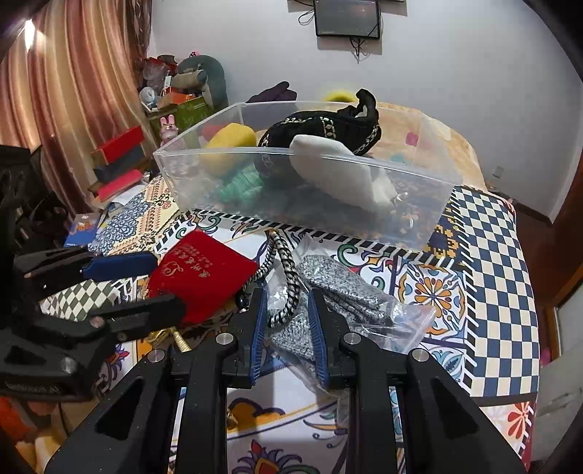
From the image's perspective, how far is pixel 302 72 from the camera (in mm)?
1217

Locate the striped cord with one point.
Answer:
[293,288]

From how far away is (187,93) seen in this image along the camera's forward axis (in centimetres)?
138.3

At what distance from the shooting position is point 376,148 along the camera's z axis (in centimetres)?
25.1

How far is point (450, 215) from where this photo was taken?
18.6 centimetres

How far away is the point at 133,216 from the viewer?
252 mm

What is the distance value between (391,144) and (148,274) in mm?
289

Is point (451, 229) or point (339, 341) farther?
point (451, 229)

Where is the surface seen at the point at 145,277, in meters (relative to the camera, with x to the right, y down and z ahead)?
(-0.128, 0.032, 0.177)

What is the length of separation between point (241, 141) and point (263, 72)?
1565mm

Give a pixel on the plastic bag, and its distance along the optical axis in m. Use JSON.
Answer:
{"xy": [349, 299], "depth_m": 0.114}

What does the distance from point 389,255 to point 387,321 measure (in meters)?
0.072

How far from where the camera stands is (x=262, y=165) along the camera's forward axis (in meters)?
0.154

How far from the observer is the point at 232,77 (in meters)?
1.380

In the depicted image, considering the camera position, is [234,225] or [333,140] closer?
[333,140]

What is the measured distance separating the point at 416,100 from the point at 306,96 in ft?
2.475

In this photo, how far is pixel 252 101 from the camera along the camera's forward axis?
2.874ft

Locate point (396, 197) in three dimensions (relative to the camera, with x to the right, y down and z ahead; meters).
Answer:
(0.073, -0.029, 0.132)
